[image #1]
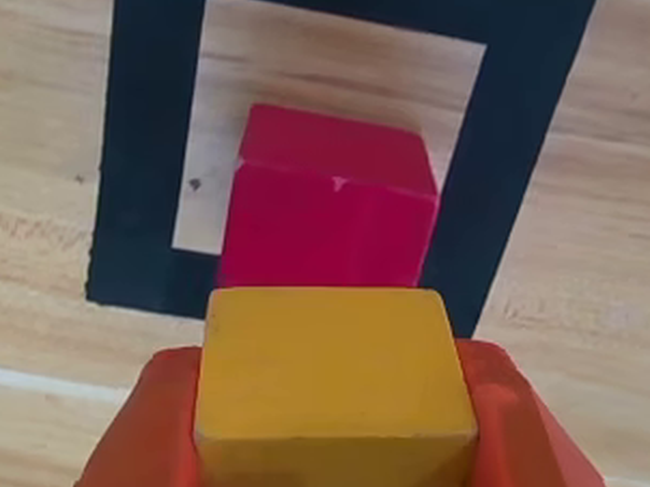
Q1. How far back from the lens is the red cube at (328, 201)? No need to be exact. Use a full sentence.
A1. In camera coordinates, the red cube at (328, 201) has a depth of 16 centimetres.

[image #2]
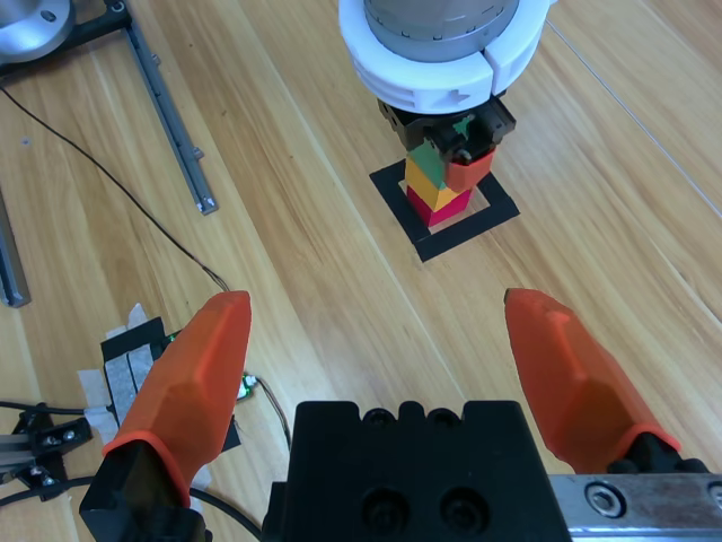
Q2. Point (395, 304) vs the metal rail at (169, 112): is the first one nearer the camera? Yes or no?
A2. yes

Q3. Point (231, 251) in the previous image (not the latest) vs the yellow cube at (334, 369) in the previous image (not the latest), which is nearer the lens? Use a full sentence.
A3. Of the two, point (231, 251) in the previous image (not the latest) and the yellow cube at (334, 369) in the previous image (not the latest), the one nearest the camera is the yellow cube at (334, 369) in the previous image (not the latest).

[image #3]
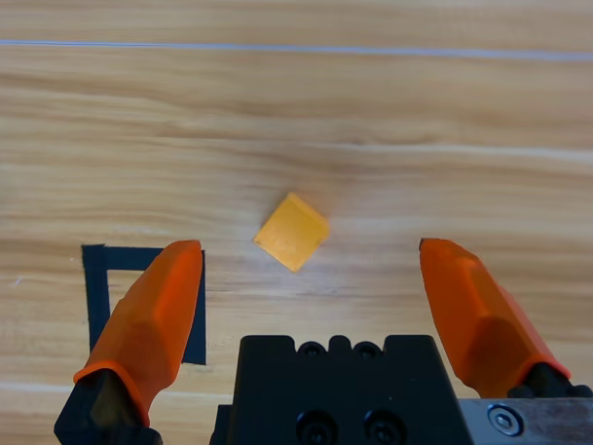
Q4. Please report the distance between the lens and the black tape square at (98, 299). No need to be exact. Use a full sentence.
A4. In camera coordinates, the black tape square at (98, 299) has a depth of 32 centimetres.

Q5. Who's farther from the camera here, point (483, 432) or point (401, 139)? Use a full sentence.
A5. Between point (483, 432) and point (401, 139), the more distant from the lens is point (401, 139).

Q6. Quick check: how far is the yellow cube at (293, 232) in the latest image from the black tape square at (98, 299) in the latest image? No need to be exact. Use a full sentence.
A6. The distance from the yellow cube at (293, 232) in the latest image to the black tape square at (98, 299) in the latest image is 18 centimetres.

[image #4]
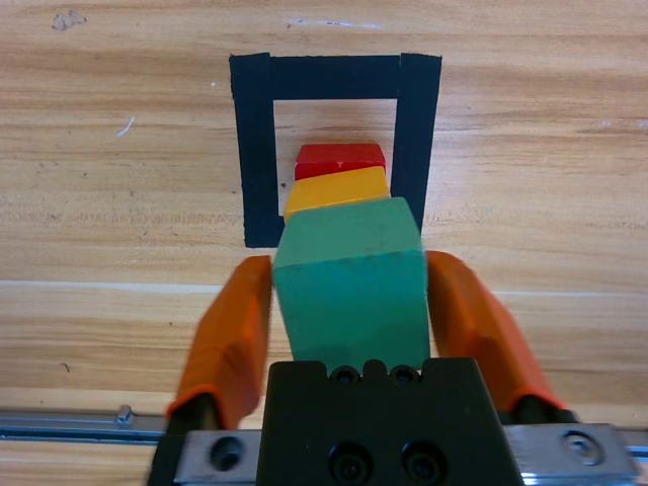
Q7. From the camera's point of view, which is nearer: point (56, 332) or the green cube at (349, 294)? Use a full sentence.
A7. Of the green cube at (349, 294) and point (56, 332), the one nearer the lens is the green cube at (349, 294).

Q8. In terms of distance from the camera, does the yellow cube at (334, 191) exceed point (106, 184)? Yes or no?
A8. no

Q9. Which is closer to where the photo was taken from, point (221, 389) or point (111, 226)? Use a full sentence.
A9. Checking point (221, 389) against point (111, 226), the one with less depth is point (221, 389).

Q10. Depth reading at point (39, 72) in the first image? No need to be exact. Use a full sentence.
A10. The range from the camera to point (39, 72) in the first image is 19 centimetres.

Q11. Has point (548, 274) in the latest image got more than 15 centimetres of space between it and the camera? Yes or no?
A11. yes

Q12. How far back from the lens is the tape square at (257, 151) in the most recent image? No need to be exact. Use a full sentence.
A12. The tape square at (257, 151) in the most recent image appears at a camera distance of 21 centimetres.

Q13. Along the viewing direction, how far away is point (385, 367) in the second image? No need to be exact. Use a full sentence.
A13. Point (385, 367) in the second image has a depth from the camera of 37 centimetres.

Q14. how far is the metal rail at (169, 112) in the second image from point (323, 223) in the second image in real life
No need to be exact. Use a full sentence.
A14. The actual distance between point (323, 223) in the second image and the metal rail at (169, 112) in the second image is close to 20 centimetres.

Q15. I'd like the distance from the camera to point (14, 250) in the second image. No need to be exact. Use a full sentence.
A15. Point (14, 250) in the second image lies at roughly 41 centimetres from the camera.

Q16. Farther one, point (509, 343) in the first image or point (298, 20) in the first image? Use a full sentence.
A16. Between point (509, 343) in the first image and point (298, 20) in the first image, the object deeper in the scene is point (509, 343) in the first image.

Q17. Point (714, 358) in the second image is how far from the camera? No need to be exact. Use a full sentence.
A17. Along the camera's viewing axis, point (714, 358) in the second image is 36 centimetres out.

